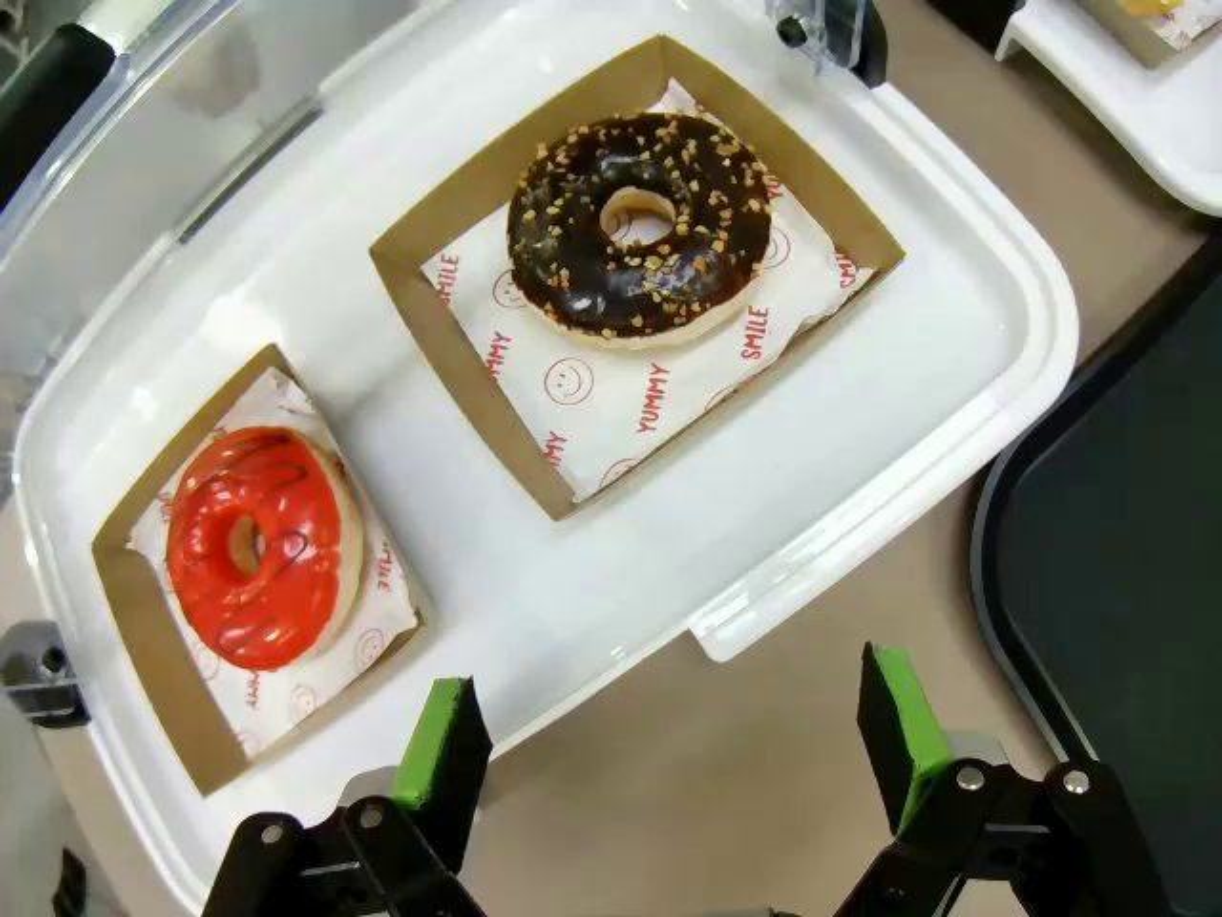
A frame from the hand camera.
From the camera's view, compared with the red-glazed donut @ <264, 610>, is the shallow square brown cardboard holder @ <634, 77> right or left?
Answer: right
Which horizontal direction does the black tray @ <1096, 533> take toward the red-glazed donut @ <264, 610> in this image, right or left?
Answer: left
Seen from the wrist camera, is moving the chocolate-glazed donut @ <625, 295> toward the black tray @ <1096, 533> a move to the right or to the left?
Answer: right
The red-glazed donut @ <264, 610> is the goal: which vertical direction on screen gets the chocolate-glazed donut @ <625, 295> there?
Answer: down
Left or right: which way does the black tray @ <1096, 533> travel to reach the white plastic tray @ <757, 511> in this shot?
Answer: left
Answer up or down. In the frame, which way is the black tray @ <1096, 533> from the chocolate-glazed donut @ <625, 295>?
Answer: down
